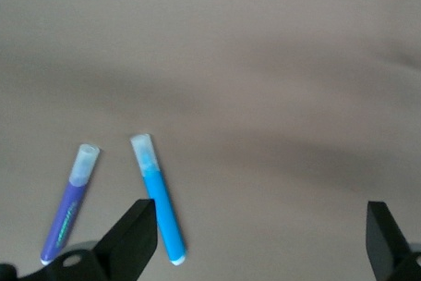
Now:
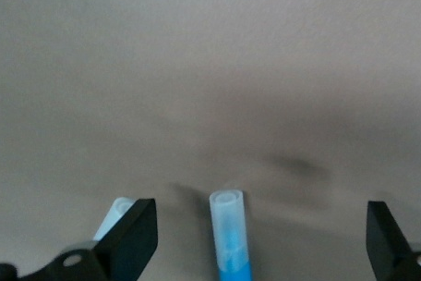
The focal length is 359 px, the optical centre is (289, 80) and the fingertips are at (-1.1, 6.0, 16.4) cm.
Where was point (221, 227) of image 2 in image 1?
[139, 152]
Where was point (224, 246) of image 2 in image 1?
[142, 162]
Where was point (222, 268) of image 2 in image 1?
[143, 174]
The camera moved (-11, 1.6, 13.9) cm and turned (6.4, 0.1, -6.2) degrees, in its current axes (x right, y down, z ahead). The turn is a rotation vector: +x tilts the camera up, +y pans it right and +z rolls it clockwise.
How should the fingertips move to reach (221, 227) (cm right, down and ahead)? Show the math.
Same point in image 1: (139, 152)
Lens distortion: small
Without the rotation = (139, 152) rotated by (-6.4, -0.1, 6.2) degrees = (125, 177)
Shift in x = 125 − 221 = -96 px
Pixels from centre = 125 − 289 = -164 px
Depth = (focal length × move right − pixels from centre × move ahead) ÷ shift = (359 × (-11) − (-164) × 13.9) ÷ (-96) = (-3949 − (-2279.6)) ÷ (-96) = -1669.4 ÷ (-96) = 17.4 cm
Right of the camera = (x − centre x) × depth ÷ focal length = (221 − 289) × 17.4 ÷ 359 = -3.3 cm
Down from the camera = (y − centre y) × depth ÷ focal length = (227 − 80) × 17.4 ÷ 359 = 7.1 cm
Offset = (right, down, depth) − fingertips = (-3.3, 7.1, 17.4) − (-1.1, 6.0, 16.4) = (-2.2, 1.1, 1.0) cm
Between the fingers? maybe
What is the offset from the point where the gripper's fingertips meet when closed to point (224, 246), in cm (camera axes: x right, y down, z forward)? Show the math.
Same point in image 1: (142, 162)
Lens distortion: small
Without the rotation = (142, 162) rotated by (-6.4, -0.1, 6.2) degrees = (126, 188)
Shift in x = 126 − 224 = -98 px
Pixels from centre = 126 − 289 = -163 px
Depth = (focal length × move right − pixels from centre × move ahead) ÷ shift = (359 × (-11) − (-163) × 13.9) ÷ (-98) = (-3949 − (-2265.7)) ÷ (-98) = -1683.3 ÷ (-98) = 17.2 cm
Right of the camera = (x − centre x) × depth ÷ focal length = (224 − 289) × 17.2 ÷ 359 = -3.1 cm
Down from the camera = (y − centre y) × depth ÷ focal length = (246 − 80) × 17.2 ÷ 359 = 8.0 cm
Offset = (right, down, depth) − fingertips = (-3.1, 8.0, 17.2) − (-1.1, 6.0, 16.4) = (-2.0, 2.0, 0.8) cm
Between the fingers? no
